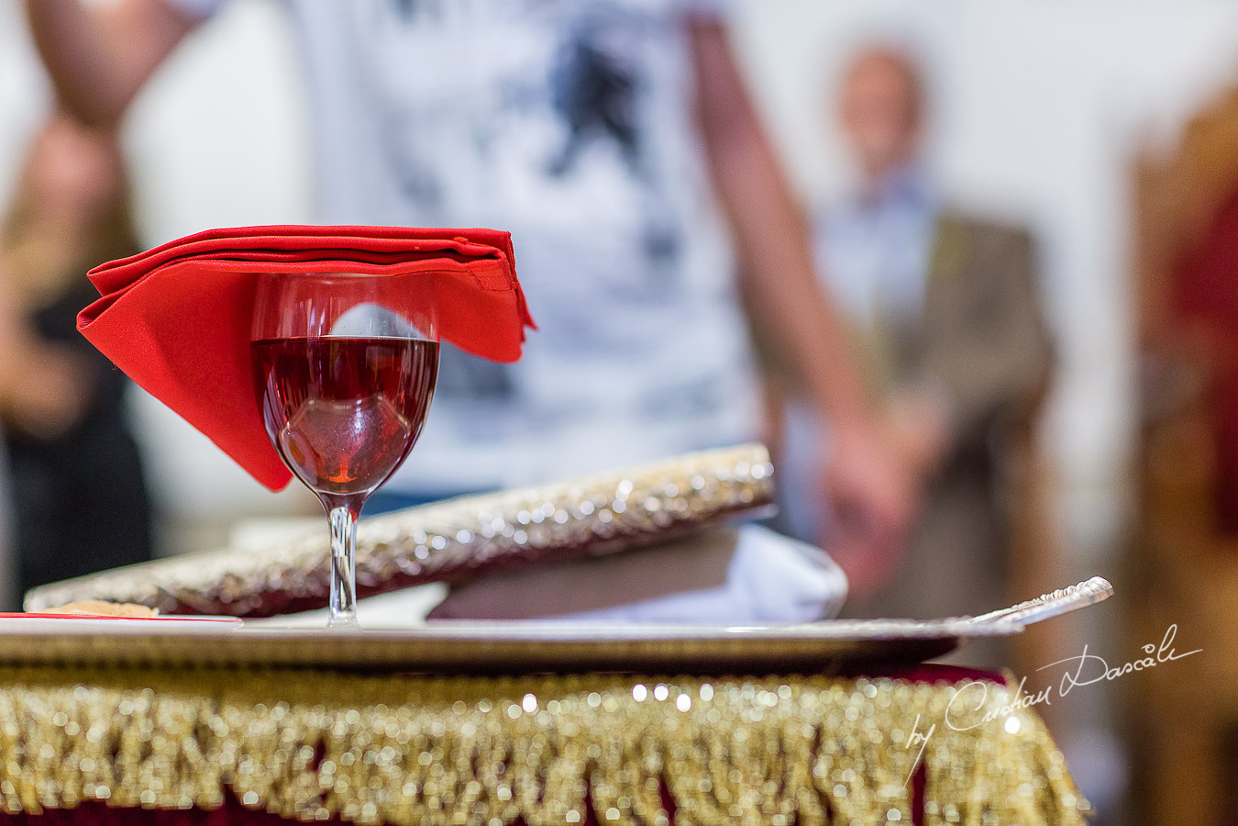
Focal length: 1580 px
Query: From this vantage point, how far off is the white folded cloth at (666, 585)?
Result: 77.1 centimeters
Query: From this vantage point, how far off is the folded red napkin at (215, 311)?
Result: 68.6 centimeters
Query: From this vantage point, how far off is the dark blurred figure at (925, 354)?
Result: 272.1 centimeters
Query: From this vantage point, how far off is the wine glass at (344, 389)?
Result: 64.7 centimeters
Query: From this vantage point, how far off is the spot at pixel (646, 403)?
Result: 164.0 centimeters
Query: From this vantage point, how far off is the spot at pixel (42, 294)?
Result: 258.2 centimeters
